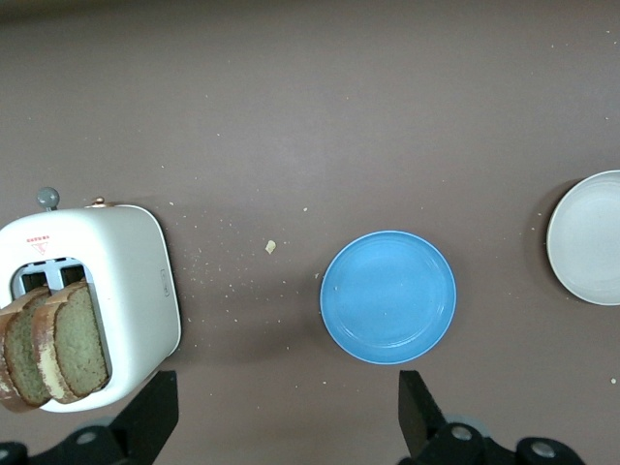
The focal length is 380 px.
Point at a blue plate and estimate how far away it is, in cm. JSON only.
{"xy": [387, 294], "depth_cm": 56.3}
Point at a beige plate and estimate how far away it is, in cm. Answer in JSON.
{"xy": [592, 237], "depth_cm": 54.2}
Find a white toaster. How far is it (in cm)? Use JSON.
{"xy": [131, 280], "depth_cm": 42.7}
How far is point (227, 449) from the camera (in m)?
0.585
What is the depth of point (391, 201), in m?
0.555
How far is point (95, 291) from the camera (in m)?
0.398
